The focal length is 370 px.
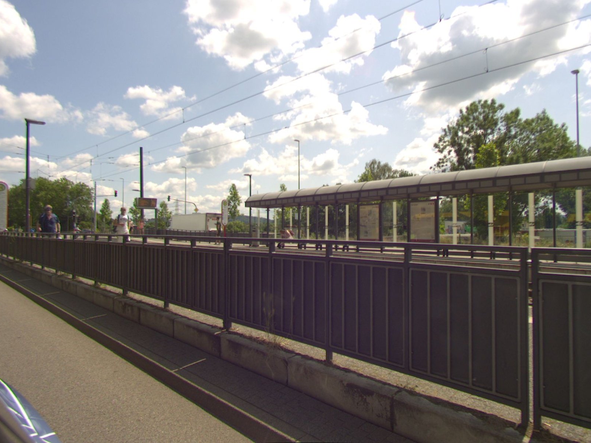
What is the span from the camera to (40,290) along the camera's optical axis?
8173 mm

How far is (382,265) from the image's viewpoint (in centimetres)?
1338

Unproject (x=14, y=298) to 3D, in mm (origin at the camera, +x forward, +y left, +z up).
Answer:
(7957, 5880, -1557)

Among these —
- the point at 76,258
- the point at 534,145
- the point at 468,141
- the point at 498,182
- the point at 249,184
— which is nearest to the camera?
the point at 76,258

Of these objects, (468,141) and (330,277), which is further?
(468,141)

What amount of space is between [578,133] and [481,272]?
840 inches

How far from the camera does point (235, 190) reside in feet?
192

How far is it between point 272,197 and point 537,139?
109 ft

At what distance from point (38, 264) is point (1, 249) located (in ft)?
21.5

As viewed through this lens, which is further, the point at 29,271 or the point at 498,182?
the point at 498,182

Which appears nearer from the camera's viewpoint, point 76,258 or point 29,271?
point 76,258

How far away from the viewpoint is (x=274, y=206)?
2256 cm

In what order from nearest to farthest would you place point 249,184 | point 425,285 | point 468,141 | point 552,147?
point 425,285, point 249,184, point 552,147, point 468,141

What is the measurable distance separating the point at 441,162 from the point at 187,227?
3482 cm

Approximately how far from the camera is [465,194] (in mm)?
14412

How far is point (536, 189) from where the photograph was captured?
498 inches

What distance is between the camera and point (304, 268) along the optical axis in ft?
48.4

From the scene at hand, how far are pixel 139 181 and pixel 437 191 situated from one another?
97.9 feet

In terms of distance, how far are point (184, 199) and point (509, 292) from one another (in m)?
63.2

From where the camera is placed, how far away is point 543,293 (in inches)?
309

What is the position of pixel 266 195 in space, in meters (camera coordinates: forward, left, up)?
(21.18, 1.67, 1.43)

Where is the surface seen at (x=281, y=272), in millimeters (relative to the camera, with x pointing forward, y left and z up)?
(13466, 512, -1798)

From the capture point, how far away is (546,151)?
118 ft
